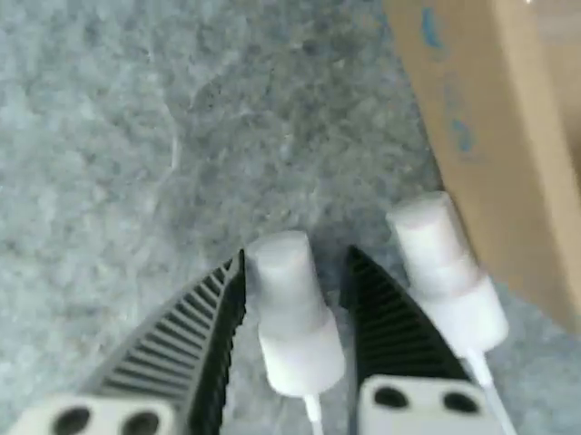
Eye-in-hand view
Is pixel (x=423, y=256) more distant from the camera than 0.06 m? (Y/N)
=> Y
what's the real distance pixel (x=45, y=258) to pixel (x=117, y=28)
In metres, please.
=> 0.077 m
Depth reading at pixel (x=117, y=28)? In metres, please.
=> 0.119 m
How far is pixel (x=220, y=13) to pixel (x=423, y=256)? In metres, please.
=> 0.092 m
